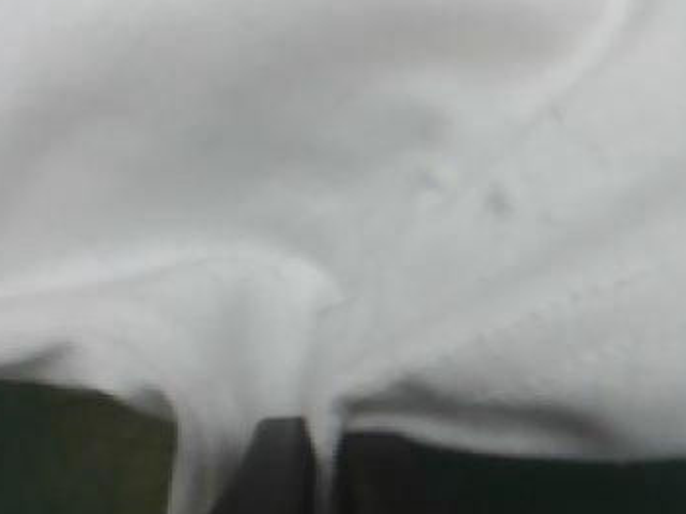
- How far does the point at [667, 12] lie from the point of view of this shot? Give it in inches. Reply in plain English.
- The point at [667, 12] appears at a camera distance of 5.0in.
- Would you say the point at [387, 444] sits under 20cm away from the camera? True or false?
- true
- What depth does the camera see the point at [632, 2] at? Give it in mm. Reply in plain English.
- The camera sees the point at [632, 2] at a depth of 126mm.
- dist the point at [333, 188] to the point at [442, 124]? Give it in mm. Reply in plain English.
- Taking depth into account, the point at [333, 188] and the point at [442, 124] are 18mm apart.
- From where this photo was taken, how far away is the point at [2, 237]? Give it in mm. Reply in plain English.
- The point at [2, 237] has a depth from the camera of 133mm.
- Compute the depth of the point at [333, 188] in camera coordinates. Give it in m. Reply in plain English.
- The depth of the point at [333, 188] is 0.135m.
